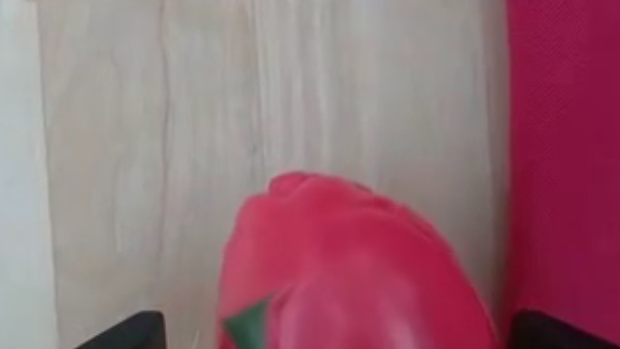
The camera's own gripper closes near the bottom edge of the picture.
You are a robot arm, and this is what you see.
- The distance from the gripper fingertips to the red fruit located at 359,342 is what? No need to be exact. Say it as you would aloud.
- Two centimetres
